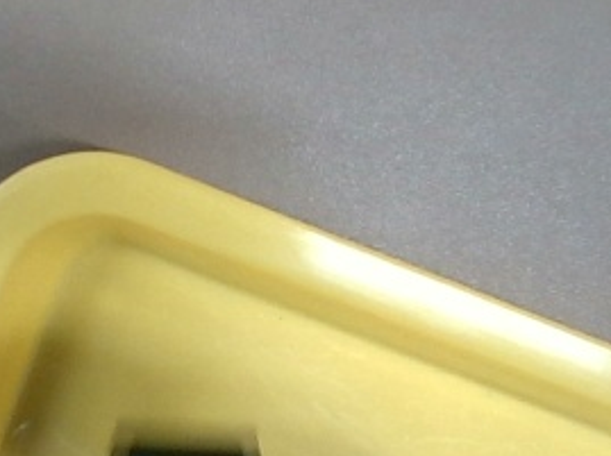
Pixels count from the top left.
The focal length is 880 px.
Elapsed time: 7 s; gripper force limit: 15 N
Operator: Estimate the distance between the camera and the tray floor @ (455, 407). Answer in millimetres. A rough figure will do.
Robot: ~240 mm
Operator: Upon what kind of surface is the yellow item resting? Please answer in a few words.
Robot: A plain grey surface
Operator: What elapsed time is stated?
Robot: The stated elapsed time is 7 s.
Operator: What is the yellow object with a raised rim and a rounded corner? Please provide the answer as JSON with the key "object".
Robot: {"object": "tray"}
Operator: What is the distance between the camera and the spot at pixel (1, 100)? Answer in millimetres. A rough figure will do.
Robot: ~222 mm
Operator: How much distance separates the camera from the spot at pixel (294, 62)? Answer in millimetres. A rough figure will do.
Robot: ~228 mm
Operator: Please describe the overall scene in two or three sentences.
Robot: The photo shows a close view of one rounded corner of a yellow tray with a raised, shiny rim, resting on a plain grey surface. A blurry dark shape is partly visible at the bottom edge of the image. Bright light reflects off the rim towards the right.
